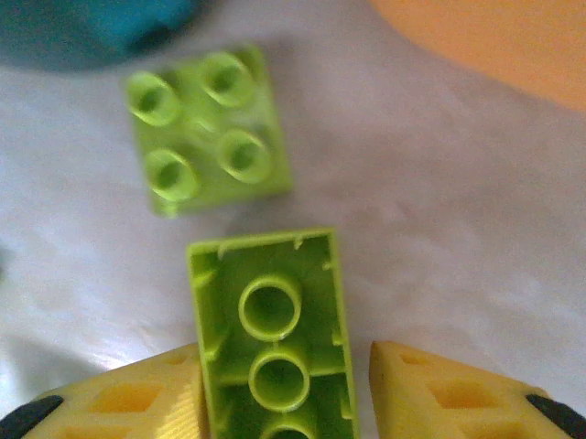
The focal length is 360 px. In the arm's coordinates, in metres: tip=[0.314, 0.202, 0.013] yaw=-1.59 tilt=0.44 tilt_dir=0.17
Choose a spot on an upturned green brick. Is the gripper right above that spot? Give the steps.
Upturned green brick: pixel (270, 311)
Where the gripper would land: (295, 359)
Offset right in the image ≈ -0.005 m
Offset up in the image ≈ 0.015 m
Image right, in the arm's axes = (cos(yaw), sin(yaw)) = (cos(-1.59), sin(-1.59)) = (-0.019, -1.000)
Image up, in the arm's axes = (-sin(yaw), cos(yaw)) = (1.000, -0.019)
Move = offset right × image right + offset up × image up = -0.005 × (-0.019, -1.000) + 0.015 × (1.000, -0.019) = (0.015, 0.005) m
Target = tip + move = (0.314, 0.202) + (0.015, 0.005) = (0.329, 0.207) m
Length of the move = √(0.015² + 0.005²) = 0.016 m
Lined up (within 0.02 m)? 0.016 < 0.02, so yes
